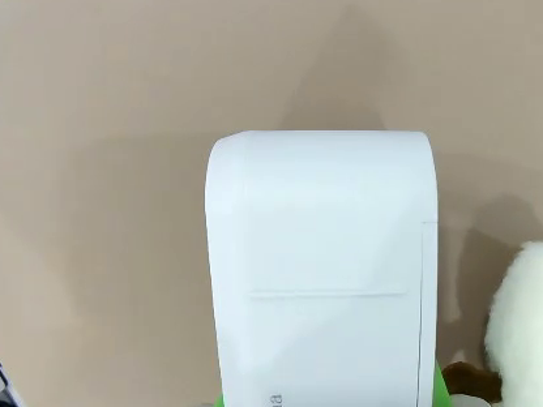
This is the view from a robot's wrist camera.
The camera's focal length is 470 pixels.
The depth of the surface at (9, 398) exceeds that of the surface at (355, 154) by 1.062 m.
Out of the surface at (505, 145) and the surface at (255, 210), closest to the camera is the surface at (255, 210).
In this image, the depth of the surface at (345, 59) is roughly 0.155 m.
The surface at (60, 102) has a depth from the camera of 0.166 m.
From the surface at (427, 67) to the surface at (255, 210) it is 0.096 m.
The surface at (427, 67) appears at a camera distance of 0.152 m.
